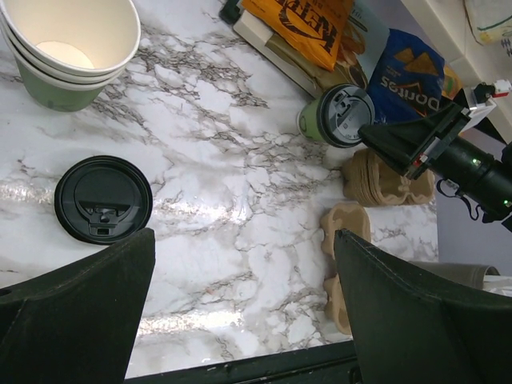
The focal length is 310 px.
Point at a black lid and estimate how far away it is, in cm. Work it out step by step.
Pixel: (104, 198)
Edges: (59, 221), (145, 178)
Span in pixels = sqrt((145 - 59)^2 + (221 - 178)^2) = 96 px
Real span ≈ 9.3 cm
Depth = focal length * real span / span in pixels = 310 * 9.3 / 96 = 30.0 cm
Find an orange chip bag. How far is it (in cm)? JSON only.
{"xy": [312, 24], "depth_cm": 47.5}
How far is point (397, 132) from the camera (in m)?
0.42
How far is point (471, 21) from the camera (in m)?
0.43
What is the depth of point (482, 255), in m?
0.73
